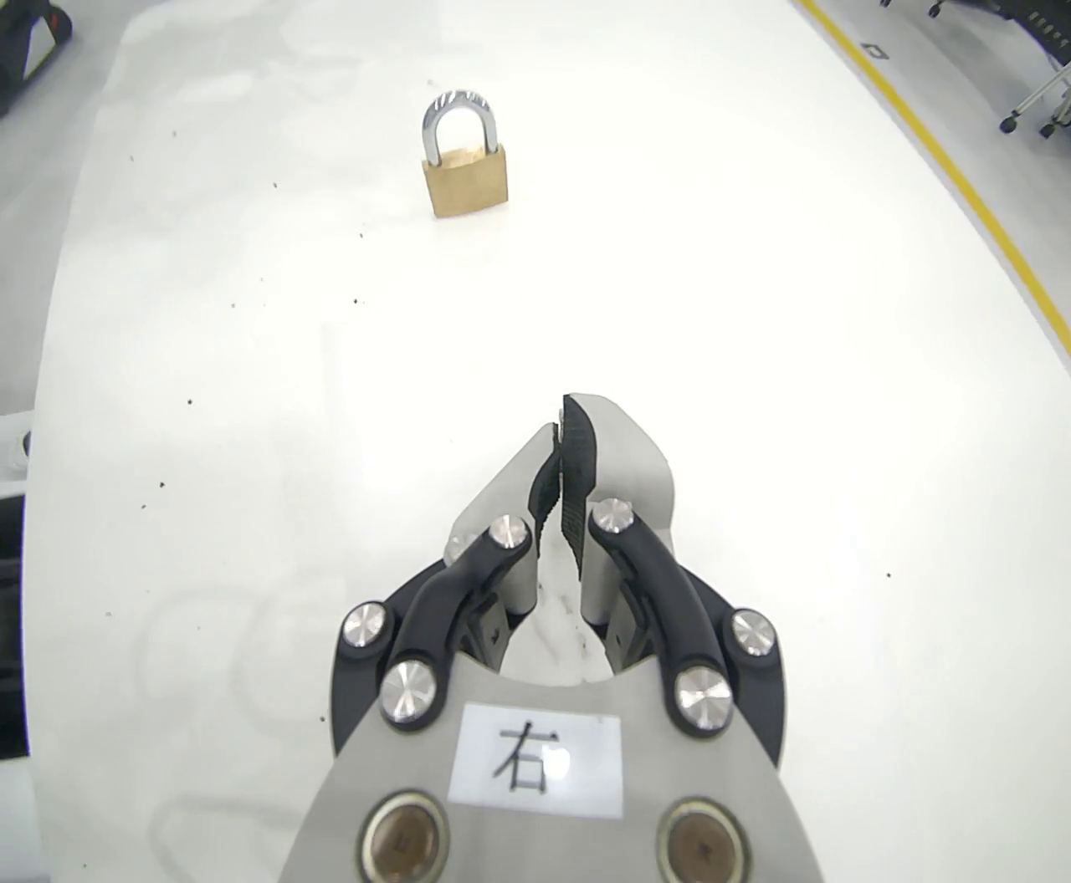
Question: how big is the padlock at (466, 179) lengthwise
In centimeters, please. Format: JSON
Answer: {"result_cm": 5.9}

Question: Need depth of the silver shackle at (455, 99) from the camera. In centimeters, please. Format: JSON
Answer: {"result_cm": 18.0}

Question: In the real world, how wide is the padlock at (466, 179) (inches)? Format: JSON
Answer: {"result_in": 1.6}

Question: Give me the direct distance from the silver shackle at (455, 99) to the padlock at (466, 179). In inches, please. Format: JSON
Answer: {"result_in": 1.5}

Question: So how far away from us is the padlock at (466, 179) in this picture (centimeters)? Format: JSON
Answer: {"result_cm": 21.3}

